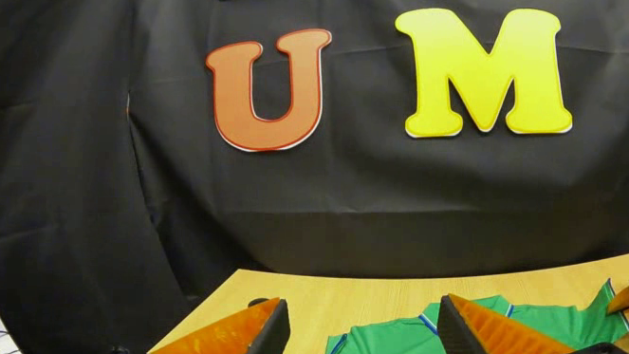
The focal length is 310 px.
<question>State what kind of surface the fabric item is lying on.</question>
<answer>A light wooden tabletop.</answer>
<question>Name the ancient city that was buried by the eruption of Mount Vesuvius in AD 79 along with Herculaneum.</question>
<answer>The city was Pompeii.</answer>
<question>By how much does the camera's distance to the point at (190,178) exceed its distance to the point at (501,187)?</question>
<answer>Depth difference is 18.7 cm.</answer>
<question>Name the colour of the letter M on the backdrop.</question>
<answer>The letter M is yellow.</answer>
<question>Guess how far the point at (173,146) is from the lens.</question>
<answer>About 66.0 cm from the camera.</answer>
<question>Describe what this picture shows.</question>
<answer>Two orange and black gripper fingers reach towards a wooden table with a green garment on it, in front of a dark cloth backdrop bearing the letters U and M.</answer>
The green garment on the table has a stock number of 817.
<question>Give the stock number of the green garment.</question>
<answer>817</answer>
